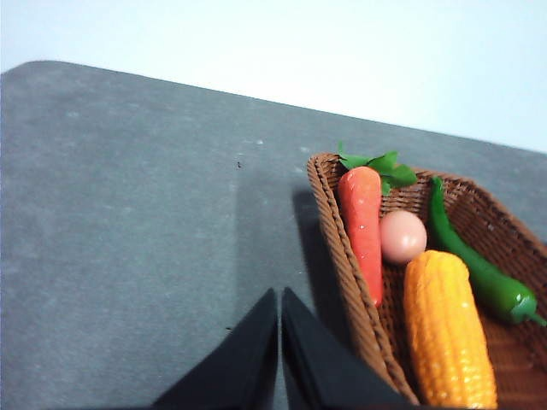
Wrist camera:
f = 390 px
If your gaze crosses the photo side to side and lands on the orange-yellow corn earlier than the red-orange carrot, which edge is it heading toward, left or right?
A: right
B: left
B
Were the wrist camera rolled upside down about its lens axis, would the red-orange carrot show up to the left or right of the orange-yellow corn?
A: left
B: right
B
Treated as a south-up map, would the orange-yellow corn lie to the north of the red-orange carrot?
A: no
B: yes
B
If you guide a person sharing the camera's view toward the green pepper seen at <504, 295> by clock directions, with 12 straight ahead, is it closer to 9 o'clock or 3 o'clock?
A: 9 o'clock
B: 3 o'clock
B
